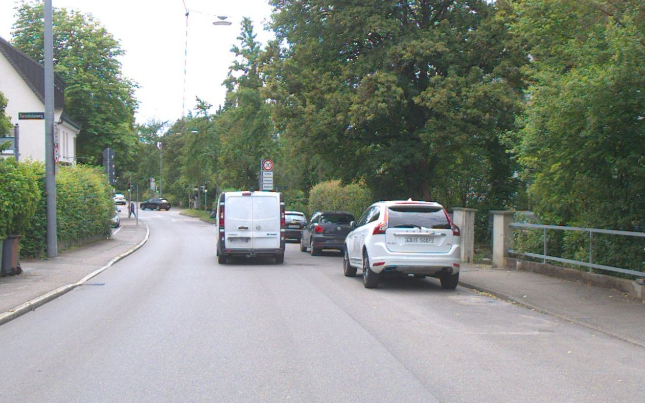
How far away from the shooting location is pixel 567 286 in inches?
601

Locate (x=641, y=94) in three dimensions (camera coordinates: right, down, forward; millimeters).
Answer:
(5349, -1711, 14227)

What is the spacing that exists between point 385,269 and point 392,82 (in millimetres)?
10329

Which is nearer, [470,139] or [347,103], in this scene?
[347,103]

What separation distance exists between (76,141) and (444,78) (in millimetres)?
40061

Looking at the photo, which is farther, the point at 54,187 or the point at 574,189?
the point at 54,187

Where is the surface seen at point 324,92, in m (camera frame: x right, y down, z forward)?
(0.07, -3.58, 28.48)

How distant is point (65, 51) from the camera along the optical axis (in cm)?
6005

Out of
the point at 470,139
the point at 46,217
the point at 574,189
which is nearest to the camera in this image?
the point at 574,189

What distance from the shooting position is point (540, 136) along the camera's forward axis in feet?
53.4

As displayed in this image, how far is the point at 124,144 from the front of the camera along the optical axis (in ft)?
200

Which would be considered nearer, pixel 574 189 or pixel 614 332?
pixel 614 332

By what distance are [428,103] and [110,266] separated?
33.6ft

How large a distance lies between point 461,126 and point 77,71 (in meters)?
38.6

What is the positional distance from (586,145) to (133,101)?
49311 millimetres

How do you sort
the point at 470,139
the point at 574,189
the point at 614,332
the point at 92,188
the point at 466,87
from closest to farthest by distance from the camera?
the point at 614,332, the point at 574,189, the point at 466,87, the point at 470,139, the point at 92,188

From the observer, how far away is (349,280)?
17460 millimetres

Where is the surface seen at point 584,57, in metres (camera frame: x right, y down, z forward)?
(4.05, -2.12, 13.05)

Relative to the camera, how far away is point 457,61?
27.0 m

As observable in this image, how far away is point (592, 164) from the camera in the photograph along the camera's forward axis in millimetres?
15248

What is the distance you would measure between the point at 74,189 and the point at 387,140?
11.5 metres

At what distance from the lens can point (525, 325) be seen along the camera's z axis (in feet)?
36.4

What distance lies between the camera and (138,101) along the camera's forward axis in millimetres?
63837
